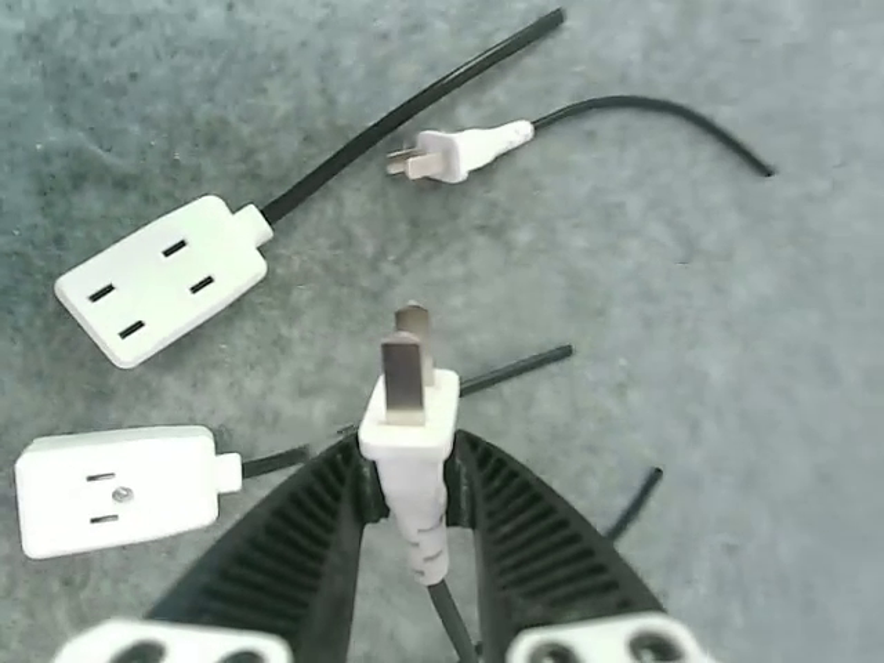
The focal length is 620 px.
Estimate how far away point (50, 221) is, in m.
0.17
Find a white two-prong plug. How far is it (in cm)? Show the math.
Location: (409, 421)
Opposite edges: (359, 440), (451, 446)
Span in pixels = sqrt((451 - 359)**2 + (446 - 440)**2) = 92 px
Real span ~ 1.7 cm
Depth = focal length * real span / span in pixels = 620 * 1.7 / 92 = 11.5 cm
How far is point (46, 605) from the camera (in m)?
0.19
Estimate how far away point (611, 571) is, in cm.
8.8
